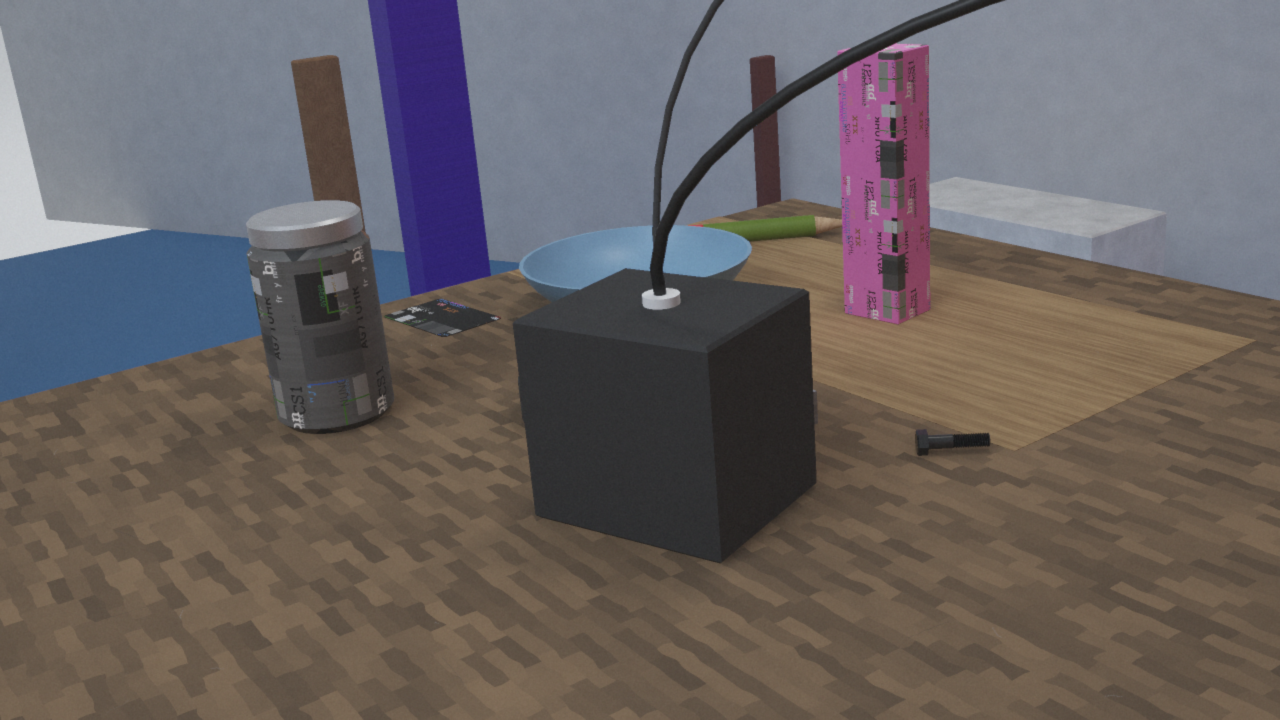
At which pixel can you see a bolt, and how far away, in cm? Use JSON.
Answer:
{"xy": [948, 441], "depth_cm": 71.3}

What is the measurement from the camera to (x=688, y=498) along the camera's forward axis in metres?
0.619

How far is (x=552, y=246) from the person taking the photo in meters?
1.048

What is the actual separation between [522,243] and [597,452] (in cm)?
362.8

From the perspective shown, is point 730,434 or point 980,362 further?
point 980,362

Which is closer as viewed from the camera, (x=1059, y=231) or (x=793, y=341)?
(x=793, y=341)

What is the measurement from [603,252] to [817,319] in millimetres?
208

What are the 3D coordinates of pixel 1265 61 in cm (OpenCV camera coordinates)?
(140.0, -66.8, 295.5)

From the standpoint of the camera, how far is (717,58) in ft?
11.987

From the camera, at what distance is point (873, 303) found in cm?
93.1

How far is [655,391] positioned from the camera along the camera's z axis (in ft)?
1.997

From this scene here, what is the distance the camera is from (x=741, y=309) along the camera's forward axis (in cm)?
63.2

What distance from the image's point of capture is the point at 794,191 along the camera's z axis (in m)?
3.668

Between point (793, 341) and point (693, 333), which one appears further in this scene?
point (793, 341)

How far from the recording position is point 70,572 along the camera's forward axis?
66.9cm

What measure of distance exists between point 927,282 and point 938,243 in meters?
0.183

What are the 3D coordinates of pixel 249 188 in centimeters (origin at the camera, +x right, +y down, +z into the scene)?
(-142.0, -62.3, 480.1)

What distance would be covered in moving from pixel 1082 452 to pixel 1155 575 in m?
0.132

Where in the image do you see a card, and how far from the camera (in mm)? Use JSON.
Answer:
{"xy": [442, 317], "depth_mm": 1021}
